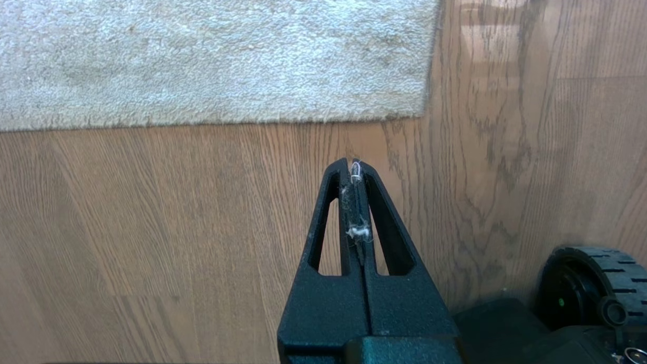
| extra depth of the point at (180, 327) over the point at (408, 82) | 18.7 cm |
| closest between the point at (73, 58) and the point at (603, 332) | the point at (603, 332) |
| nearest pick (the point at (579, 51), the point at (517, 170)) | the point at (579, 51) |
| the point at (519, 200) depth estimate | 46.6 cm |
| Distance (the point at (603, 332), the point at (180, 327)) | 58.7 cm |
